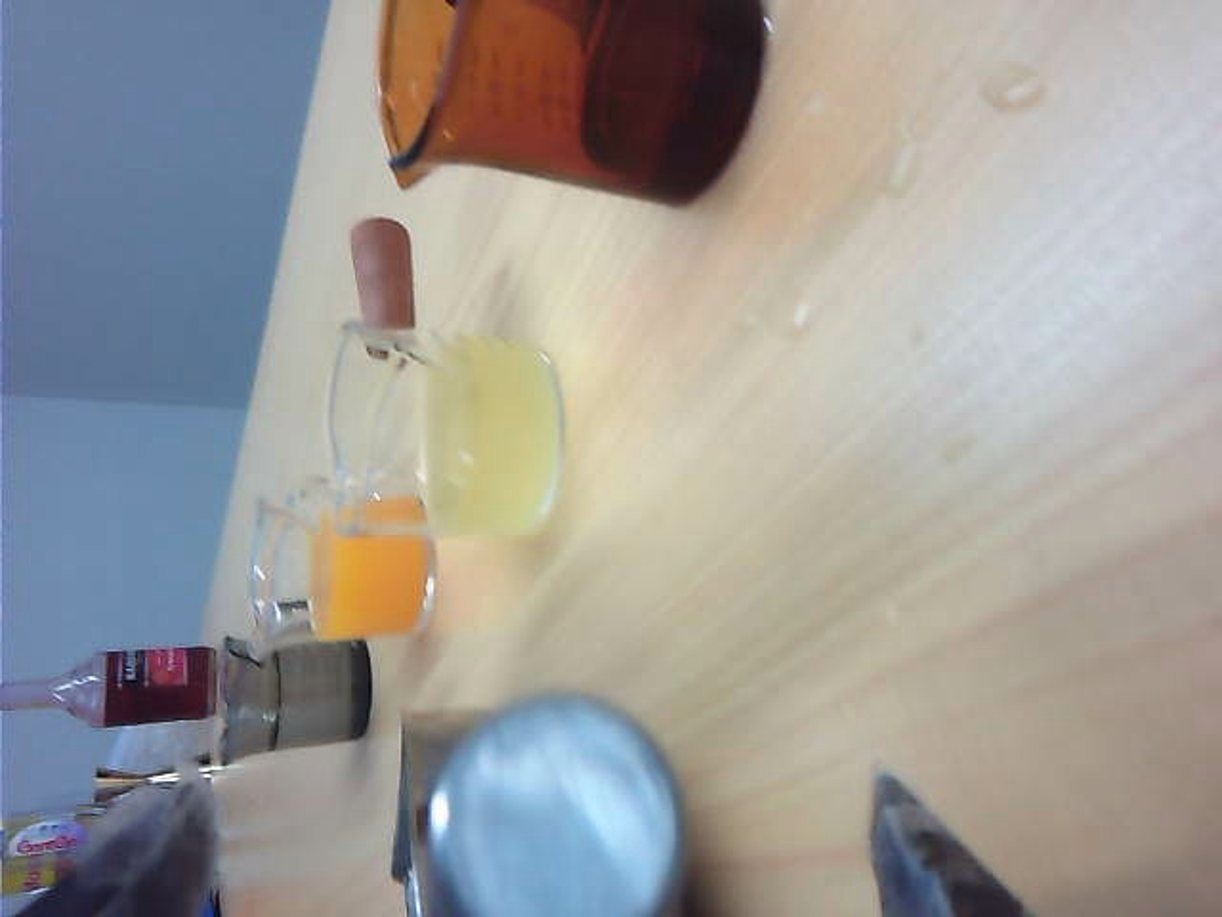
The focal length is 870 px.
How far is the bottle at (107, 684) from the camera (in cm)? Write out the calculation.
Physical size ≈ 8.9 cm
Edge pixels: (105, 651), (111, 726)
Apparent size = √((111 − 105)² + (726 − 651)²) = 75 px
Distance from the camera = focal length × physical size ÷ apparent size = 870 × 8.9 ÷ 75 = 103.2 cm
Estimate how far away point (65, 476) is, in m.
2.408
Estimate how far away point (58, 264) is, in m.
2.020
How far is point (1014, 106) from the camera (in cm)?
12.2
